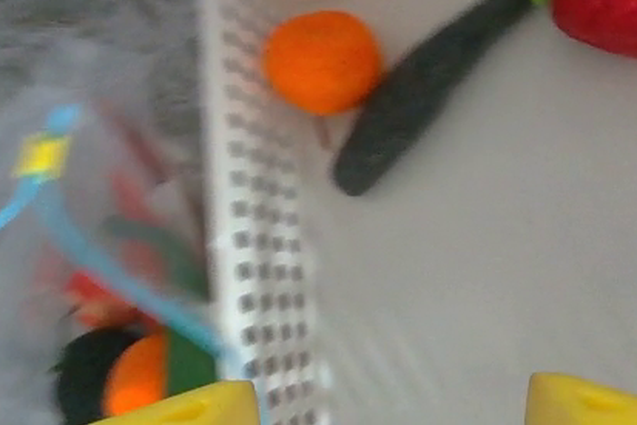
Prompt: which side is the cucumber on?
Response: right

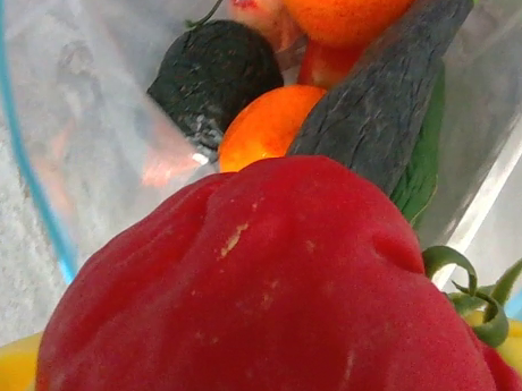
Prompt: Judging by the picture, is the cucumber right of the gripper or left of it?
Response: right

